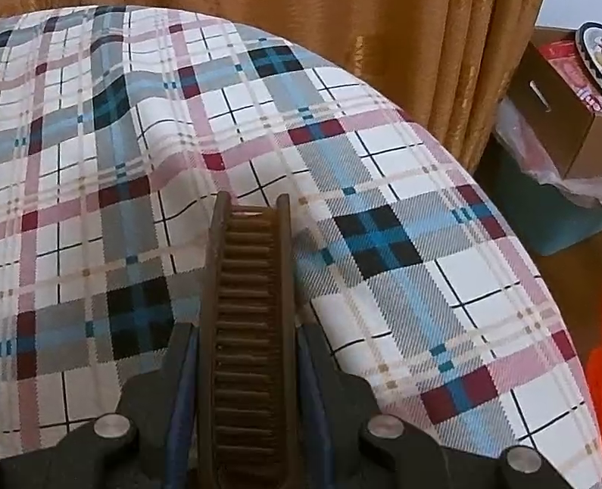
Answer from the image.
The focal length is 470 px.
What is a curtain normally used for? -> A curtain is normally used to cover a window or opening to block light or give privacy.
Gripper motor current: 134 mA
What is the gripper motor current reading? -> 134 mA
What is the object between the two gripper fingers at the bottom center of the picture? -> It looks like a brown comb.
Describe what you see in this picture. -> A robot gripper is positioned around a brown comb-like object above a plaid cloth with a curved edge, with a golden-brown curtain and some boxes or containers in the background.
What's the distance from my viewpoint to the brown comb located at (250, 362) in centimetres? Digits only. -> 11.0
